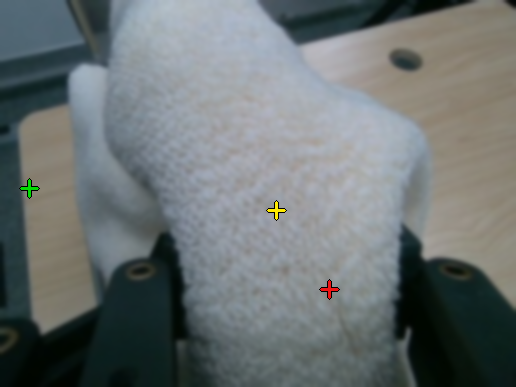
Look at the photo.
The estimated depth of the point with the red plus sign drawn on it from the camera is 7 centimeters.
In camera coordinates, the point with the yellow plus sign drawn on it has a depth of 8 centimeters.
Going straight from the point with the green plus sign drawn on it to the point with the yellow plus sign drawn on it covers 41 centimeters.
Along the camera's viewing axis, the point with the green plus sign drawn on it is 39 centimeters out.
